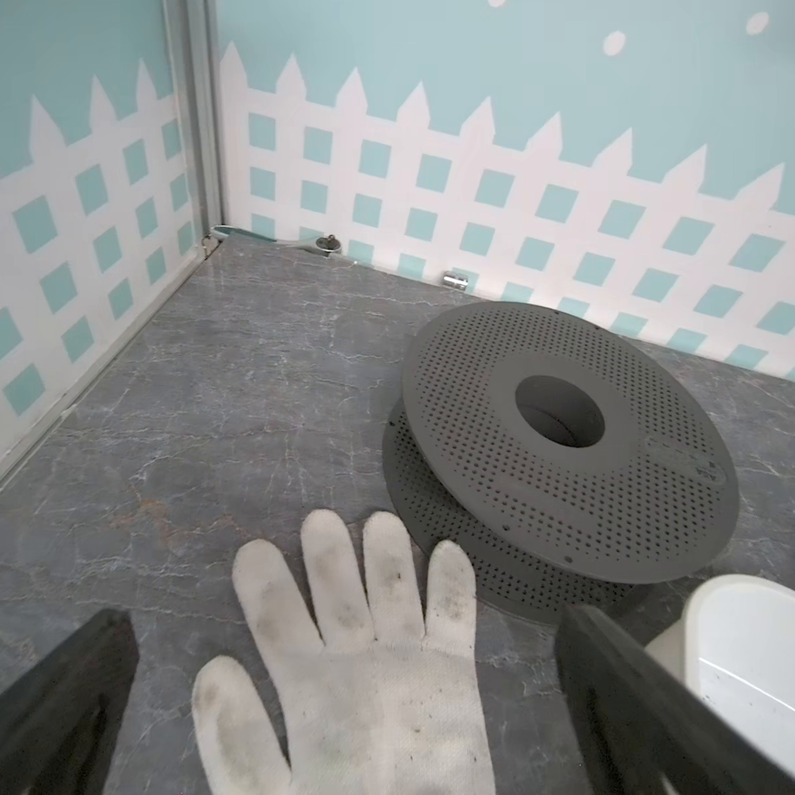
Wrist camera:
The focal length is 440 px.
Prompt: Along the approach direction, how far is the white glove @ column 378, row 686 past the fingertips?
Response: 2.7 in

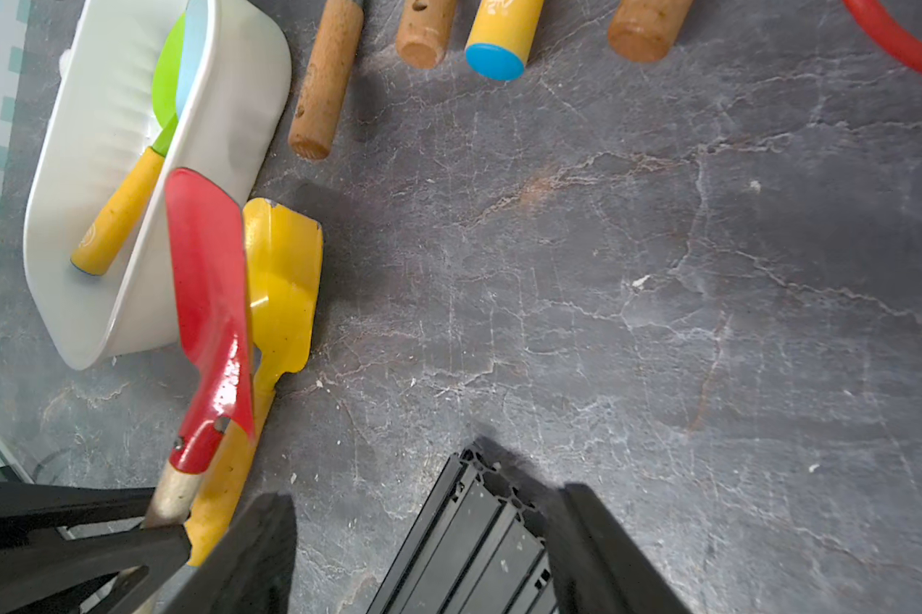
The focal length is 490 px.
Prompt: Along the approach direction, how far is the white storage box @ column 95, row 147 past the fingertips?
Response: 11.7 in

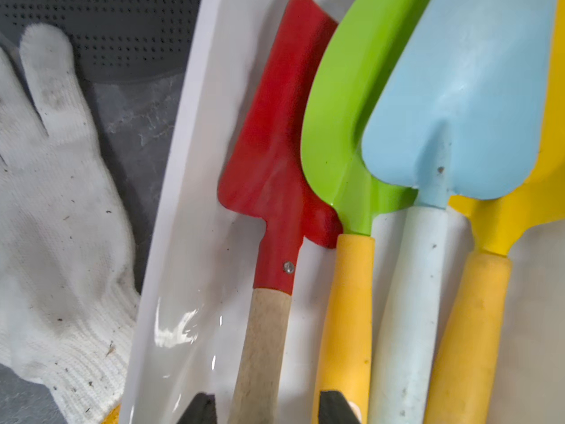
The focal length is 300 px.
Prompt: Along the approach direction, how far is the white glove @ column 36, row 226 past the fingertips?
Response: 3.2 in

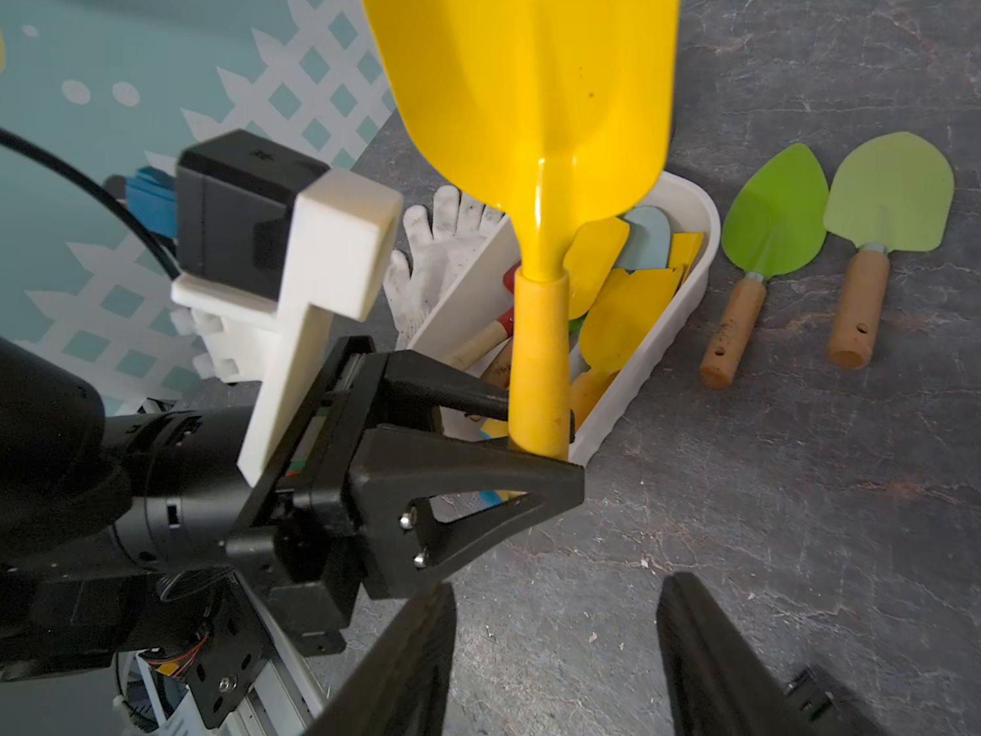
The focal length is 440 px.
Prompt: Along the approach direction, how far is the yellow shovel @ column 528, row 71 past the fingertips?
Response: 2.6 in

